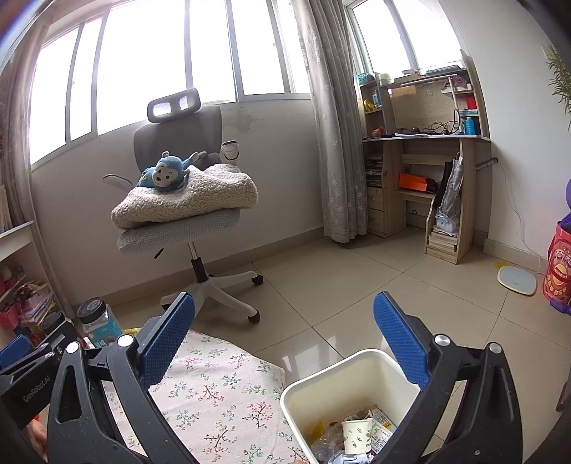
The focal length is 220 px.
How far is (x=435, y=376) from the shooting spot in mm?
47

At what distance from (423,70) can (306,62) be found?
2.795ft

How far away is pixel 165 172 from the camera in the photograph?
64.8 centimetres

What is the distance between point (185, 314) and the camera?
0.316 feet

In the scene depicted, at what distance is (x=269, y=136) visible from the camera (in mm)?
1352

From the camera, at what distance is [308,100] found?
4.627 ft

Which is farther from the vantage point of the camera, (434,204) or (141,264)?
(141,264)

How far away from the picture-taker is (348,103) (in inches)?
47.57

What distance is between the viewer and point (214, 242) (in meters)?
1.352

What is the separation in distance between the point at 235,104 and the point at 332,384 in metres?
1.461

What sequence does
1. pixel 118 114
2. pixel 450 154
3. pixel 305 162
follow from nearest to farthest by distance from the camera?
1. pixel 118 114
2. pixel 450 154
3. pixel 305 162

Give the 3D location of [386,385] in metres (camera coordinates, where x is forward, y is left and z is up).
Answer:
(0.342, -0.210, -0.318)

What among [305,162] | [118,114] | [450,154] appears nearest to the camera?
[118,114]

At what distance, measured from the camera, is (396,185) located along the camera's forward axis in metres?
1.430

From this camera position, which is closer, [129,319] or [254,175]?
[129,319]

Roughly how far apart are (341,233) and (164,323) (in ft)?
4.604

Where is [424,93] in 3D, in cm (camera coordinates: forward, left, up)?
(110.9, -99.9, 100.5)

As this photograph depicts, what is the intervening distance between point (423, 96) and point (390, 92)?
0.332 metres

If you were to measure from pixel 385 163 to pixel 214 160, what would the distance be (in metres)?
1.094

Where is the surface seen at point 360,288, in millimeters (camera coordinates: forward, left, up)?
(1001, -364, -269)

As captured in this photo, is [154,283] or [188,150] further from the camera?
[154,283]

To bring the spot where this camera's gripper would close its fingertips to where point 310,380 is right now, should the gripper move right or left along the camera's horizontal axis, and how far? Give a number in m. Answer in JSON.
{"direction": "right", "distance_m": 0.044}

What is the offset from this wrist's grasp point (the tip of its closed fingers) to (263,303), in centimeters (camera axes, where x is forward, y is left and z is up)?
(88.9, 10.9, -29.8)

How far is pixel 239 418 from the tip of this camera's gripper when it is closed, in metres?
0.322

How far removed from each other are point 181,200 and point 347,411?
2.519 feet

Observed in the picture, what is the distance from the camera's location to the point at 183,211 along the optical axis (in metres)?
0.636

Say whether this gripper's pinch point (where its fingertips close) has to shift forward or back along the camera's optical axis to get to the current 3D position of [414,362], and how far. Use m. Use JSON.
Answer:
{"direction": "back", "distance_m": 0.063}
